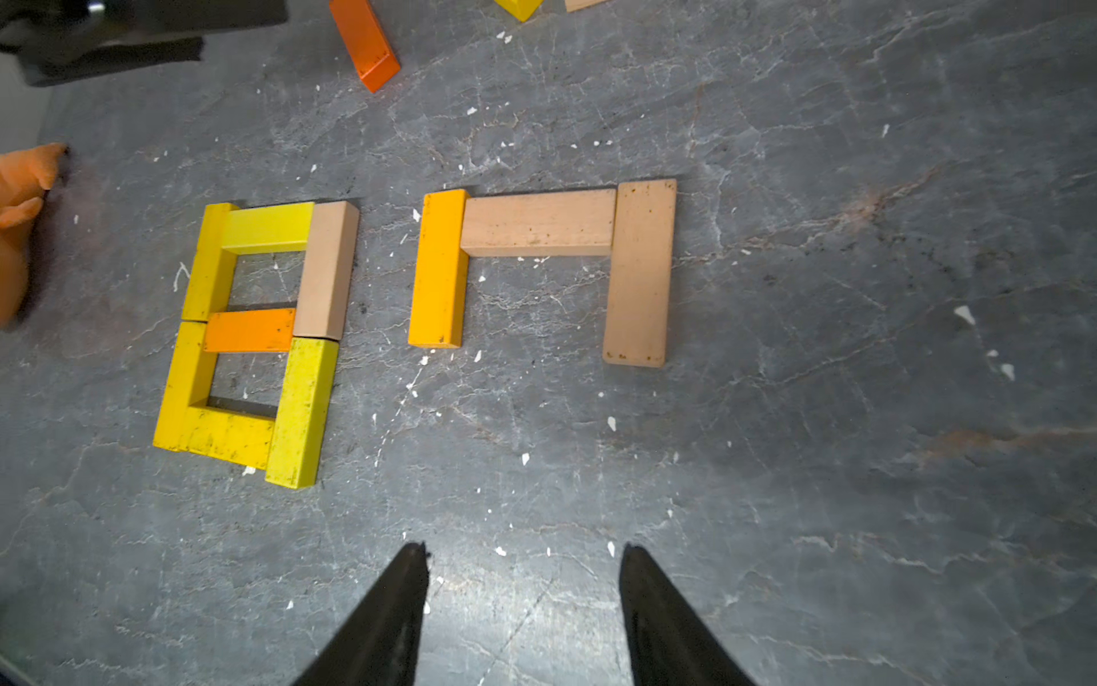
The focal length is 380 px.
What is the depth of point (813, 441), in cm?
17.2
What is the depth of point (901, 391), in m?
0.166
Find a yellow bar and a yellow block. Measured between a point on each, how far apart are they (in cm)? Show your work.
Yellow bar: pixel (264, 230), depth ≈ 29.0 cm
Yellow block: pixel (443, 260), depth ≈ 23.3 cm
Gap across the image ≈ 15.1 cm
Depth gap = 29.0 − 23.3 = 5.7 cm
Distance = √(gap across the image² + depth gap²) = √(15.1² + 5.7²) = 16.1 cm
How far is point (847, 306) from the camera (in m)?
0.177
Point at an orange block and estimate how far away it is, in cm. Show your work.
Location: (257, 330)
Opposite edges: (249, 310), (250, 352)
Size in pixels = √((250 − 249)² + (352 − 310)²) = 42 px
Real size ≈ 2.9 cm
Depth = focal length × real size ÷ size in pixels = 380 × 2.9 ÷ 42 = 26.2 cm
